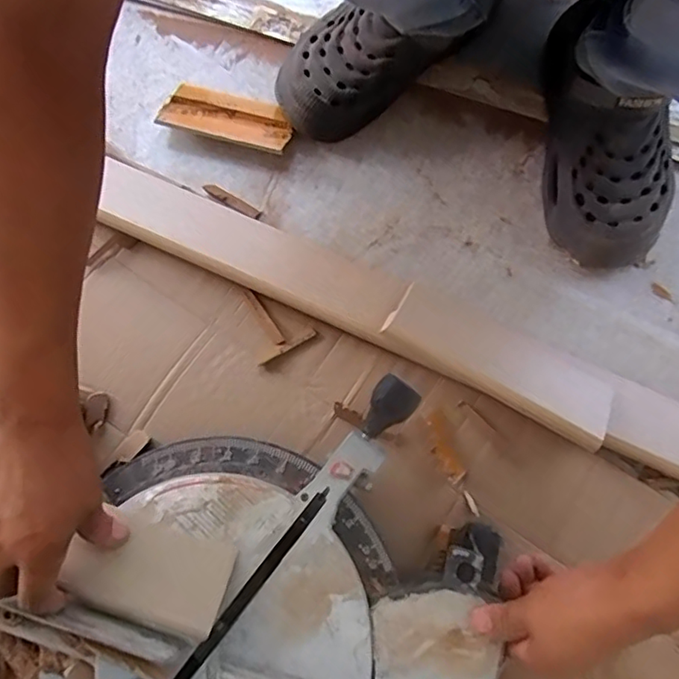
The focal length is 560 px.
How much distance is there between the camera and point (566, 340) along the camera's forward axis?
0.570 metres

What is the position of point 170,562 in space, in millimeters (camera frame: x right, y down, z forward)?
(-135, 177, 448)

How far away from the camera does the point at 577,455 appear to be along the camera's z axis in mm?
545

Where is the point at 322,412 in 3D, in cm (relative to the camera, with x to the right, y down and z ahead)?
(-1.7, 7.2, 55.1)

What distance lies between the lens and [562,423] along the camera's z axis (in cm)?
52.7

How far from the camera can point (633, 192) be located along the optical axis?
0.544 m

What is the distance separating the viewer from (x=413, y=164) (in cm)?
61.1

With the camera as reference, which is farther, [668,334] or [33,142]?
[668,334]

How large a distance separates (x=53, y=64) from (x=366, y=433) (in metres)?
0.344

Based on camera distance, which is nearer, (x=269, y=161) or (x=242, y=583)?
(x=242, y=583)

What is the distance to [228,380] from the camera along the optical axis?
0.555 meters

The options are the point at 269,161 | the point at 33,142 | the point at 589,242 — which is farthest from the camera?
the point at 269,161

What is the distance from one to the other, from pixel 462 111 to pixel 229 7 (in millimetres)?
302

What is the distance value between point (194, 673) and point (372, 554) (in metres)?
0.164

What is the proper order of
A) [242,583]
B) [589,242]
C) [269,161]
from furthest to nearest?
[269,161] → [589,242] → [242,583]

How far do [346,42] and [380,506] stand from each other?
466mm

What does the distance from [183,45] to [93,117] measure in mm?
368

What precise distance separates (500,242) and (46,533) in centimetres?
48.9

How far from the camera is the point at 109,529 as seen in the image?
1.424ft

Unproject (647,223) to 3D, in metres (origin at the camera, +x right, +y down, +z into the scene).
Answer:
(0.299, -0.114, 0.544)

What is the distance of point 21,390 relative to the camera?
1.118 feet

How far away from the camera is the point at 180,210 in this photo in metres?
0.575

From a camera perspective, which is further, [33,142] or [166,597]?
[166,597]
